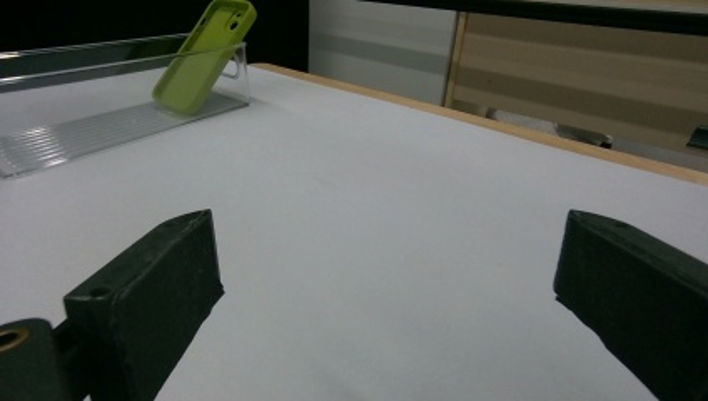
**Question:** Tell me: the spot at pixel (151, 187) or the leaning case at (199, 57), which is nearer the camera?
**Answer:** The closer one is the spot at pixel (151, 187).

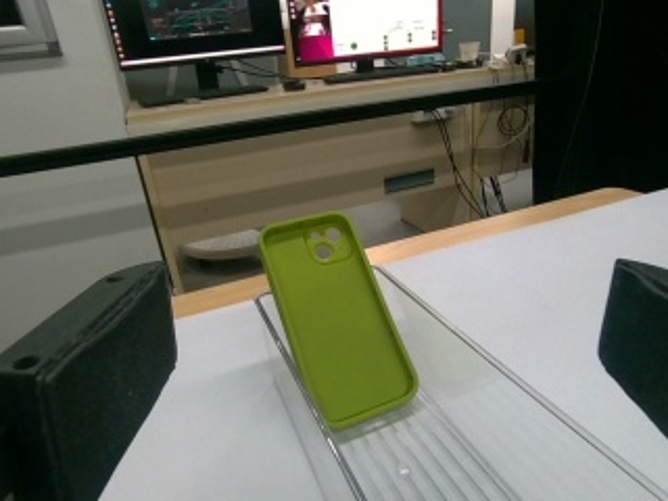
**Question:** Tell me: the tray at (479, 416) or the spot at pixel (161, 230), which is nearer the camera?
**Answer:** The closer one is the tray at (479, 416).

